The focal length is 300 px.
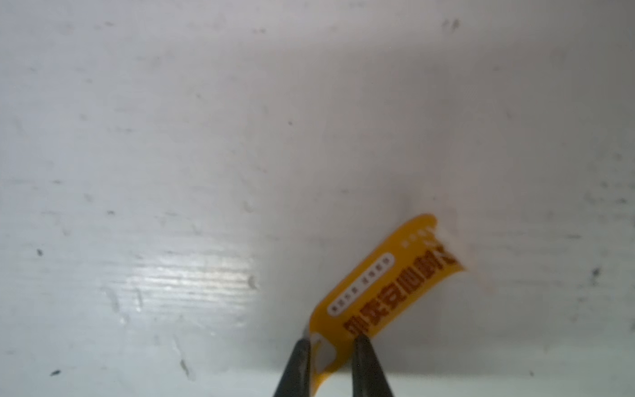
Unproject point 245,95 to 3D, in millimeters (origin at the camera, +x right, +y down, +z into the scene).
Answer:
(-16, -22, 69)

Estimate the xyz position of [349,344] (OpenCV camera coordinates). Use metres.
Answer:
(0.009, 0.038, 0.089)

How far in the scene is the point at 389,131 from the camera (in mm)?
70

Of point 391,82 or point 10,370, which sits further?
point 10,370

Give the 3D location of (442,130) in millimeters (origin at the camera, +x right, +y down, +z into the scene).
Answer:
(29, -15, 69)

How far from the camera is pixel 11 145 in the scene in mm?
74

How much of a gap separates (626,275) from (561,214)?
27 mm

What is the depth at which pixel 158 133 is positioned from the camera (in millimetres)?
72

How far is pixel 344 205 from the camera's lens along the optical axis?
7.6 centimetres

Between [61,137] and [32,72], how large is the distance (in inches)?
0.54

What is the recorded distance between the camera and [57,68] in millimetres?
68

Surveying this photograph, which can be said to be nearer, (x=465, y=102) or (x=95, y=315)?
(x=465, y=102)

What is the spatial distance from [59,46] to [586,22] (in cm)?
11.4

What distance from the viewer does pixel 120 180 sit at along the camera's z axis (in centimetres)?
7.6

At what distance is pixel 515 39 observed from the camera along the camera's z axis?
0.063m

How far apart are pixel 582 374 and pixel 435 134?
0.083 meters

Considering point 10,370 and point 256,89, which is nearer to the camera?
point 256,89

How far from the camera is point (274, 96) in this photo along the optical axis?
0.225 feet

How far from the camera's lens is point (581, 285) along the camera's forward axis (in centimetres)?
8.0

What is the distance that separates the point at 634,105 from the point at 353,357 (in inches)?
3.60
